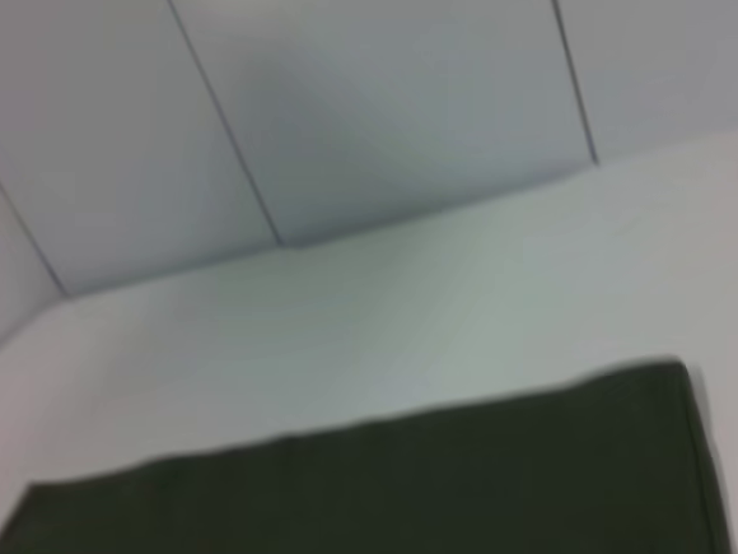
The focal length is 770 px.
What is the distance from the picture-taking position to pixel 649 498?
38.6 centimetres

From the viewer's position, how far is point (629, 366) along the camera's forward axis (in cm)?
48.1

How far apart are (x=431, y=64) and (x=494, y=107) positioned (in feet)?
0.257

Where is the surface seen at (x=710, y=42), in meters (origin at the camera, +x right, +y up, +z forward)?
(0.317, 0.218, 0.724)

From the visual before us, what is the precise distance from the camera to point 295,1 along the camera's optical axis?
2.670 feet

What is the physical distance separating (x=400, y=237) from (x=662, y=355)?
39.5cm

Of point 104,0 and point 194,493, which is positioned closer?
point 194,493

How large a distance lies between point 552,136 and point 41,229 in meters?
0.718

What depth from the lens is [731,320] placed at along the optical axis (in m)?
0.497

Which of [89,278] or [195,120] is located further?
[89,278]

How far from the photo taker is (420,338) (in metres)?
0.627

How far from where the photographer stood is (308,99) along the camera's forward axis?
86.3 centimetres

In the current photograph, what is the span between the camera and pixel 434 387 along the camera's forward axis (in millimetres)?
554

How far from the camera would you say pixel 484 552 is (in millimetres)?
397

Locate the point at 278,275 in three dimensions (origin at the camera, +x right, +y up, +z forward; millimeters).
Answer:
(-104, 1, 882)

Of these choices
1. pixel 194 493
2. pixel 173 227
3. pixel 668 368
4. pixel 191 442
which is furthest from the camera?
pixel 173 227

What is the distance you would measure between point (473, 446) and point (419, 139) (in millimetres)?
445

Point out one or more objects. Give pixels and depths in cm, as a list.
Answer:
- table [373,326]: 67.8 cm
